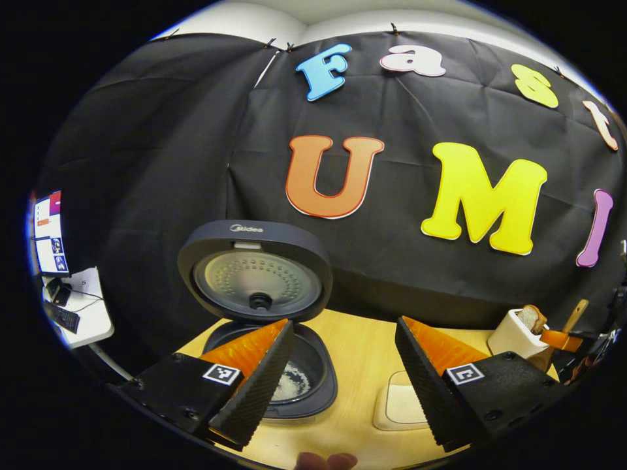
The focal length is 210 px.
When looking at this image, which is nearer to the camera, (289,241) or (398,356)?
(289,241)

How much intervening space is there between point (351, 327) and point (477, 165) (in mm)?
606

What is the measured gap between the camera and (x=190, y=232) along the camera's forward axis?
0.70m

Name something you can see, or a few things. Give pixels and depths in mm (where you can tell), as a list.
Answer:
- rice cooker (309, 369): 312 mm
- shallow tray (400, 405)

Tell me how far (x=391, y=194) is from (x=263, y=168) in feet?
1.46

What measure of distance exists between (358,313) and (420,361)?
1.966 ft

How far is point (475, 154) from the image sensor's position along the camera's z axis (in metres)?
0.35

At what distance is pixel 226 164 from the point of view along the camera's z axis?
2.390 feet

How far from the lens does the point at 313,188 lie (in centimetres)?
61.1

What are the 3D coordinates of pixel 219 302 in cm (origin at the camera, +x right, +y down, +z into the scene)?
(-16.2, 12.4, 30.2)

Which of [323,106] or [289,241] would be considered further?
[323,106]

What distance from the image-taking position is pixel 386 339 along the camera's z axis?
483mm

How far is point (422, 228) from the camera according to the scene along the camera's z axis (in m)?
0.47

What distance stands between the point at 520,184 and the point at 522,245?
178mm

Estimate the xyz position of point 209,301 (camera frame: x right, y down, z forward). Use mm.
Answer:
(-174, 119, 291)

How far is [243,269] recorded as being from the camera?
25.7 centimetres

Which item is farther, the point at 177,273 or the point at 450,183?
the point at 177,273

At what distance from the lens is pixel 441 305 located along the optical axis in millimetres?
473
